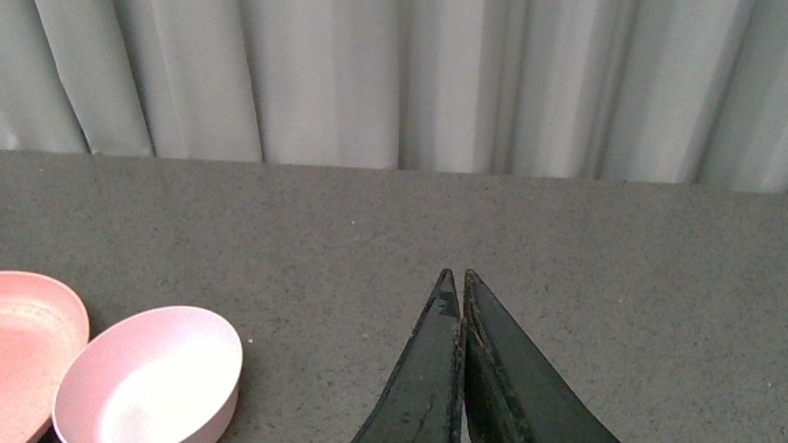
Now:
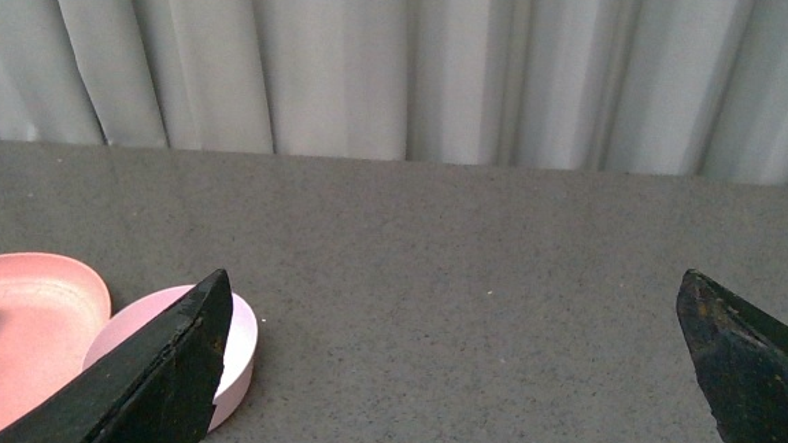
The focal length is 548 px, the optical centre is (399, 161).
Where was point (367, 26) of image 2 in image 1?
[358, 32]
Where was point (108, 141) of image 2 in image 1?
[92, 150]
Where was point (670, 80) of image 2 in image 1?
[669, 86]
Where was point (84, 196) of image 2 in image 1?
[65, 208]
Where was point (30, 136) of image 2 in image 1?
[11, 144]
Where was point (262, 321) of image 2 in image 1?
[248, 342]
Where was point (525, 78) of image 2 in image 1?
[520, 84]
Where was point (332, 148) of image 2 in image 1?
[322, 156]
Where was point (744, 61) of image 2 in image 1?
[744, 66]
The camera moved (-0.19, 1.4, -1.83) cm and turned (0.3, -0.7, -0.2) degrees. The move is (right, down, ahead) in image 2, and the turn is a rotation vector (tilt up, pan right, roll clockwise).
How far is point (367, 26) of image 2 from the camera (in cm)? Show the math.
In image 1: (358, 32)
Lens distortion: small
Corrected for the turn = (358, 32) rotated by (-0.3, 0.7, 0.2) degrees = (365, 35)
Shift in y = 35 - 26 = 9 px, too small to triangulate
Estimated depth ≈ 62.0 cm
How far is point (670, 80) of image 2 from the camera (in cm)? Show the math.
In image 1: (669, 86)
Lens distortion: small
Corrected for the turn = (669, 86) rotated by (-0.3, 0.7, 0.2) degrees = (677, 89)
Shift in y = 89 - 80 = 9 px, too small to triangulate
Estimated depth ≈ 65.4 cm
